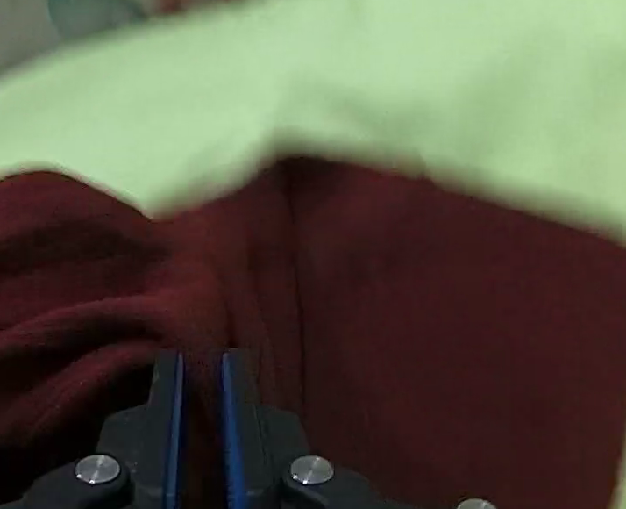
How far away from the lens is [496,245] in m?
0.175

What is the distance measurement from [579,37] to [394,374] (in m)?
0.185

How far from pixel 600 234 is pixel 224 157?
0.192 m

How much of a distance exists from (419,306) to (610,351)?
0.210 ft

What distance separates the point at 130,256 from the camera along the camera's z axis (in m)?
0.150

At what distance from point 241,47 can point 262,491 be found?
12.33 inches

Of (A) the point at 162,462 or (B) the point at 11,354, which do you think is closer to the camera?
(A) the point at 162,462

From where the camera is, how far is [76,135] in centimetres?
35.0

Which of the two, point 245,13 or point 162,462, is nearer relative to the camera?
point 162,462

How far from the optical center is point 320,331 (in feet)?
0.574

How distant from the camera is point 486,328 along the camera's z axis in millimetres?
159

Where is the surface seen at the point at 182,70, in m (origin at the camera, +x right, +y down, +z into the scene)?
(-0.086, -0.125, 0.345)

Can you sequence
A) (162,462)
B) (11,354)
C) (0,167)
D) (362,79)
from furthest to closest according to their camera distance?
(0,167), (362,79), (11,354), (162,462)

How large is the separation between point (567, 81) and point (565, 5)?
5.8 centimetres

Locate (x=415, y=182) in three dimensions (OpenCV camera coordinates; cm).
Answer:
(3.9, -2.7, 20.2)

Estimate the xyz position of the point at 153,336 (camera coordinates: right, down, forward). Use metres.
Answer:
(-0.038, 0.020, 0.126)

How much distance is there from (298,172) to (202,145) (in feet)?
0.315

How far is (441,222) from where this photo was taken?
0.189 meters

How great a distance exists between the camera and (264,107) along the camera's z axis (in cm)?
29.1

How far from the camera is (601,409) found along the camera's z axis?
0.135 meters

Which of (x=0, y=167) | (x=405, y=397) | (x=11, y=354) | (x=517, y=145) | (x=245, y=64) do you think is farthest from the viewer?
(x=0, y=167)

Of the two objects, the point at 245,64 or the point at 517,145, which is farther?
the point at 245,64

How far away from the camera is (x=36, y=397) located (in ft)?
0.396
